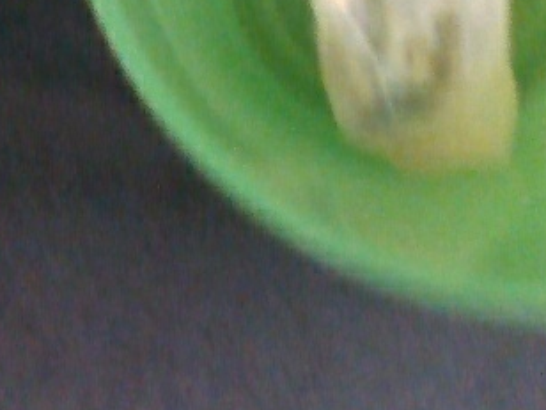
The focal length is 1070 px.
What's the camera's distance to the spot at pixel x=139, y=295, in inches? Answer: about 6.4 inches
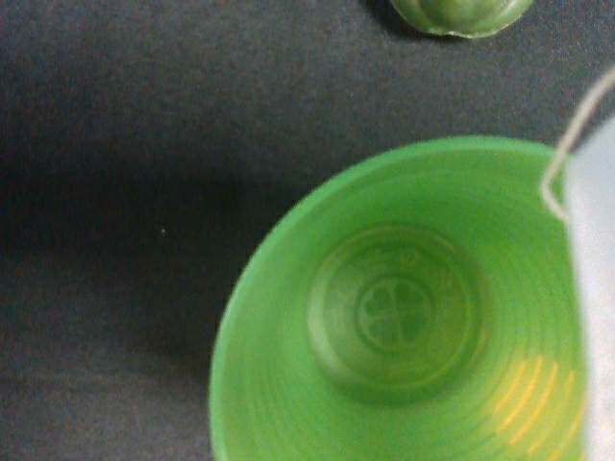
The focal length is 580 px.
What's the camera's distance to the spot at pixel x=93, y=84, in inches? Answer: about 6.7 inches
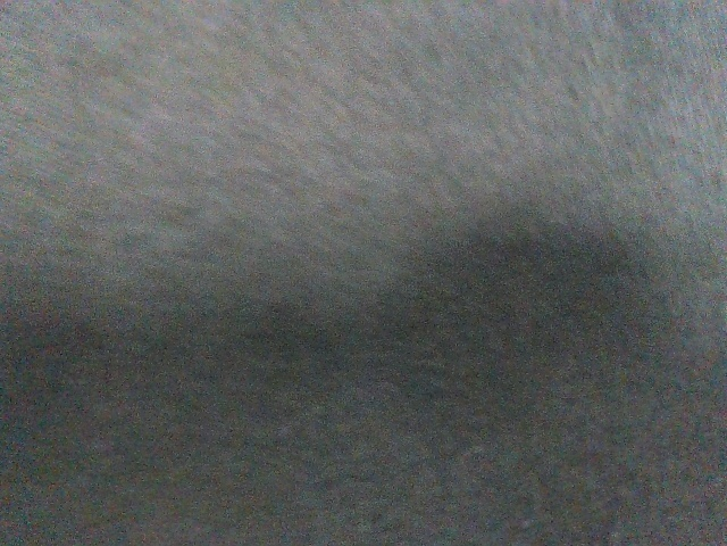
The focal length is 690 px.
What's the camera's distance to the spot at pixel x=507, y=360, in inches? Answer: about 3.0 inches
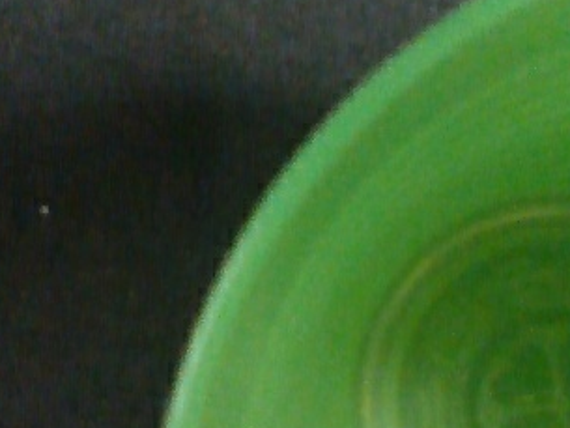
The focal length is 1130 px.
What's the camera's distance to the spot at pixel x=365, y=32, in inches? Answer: about 5.8 inches
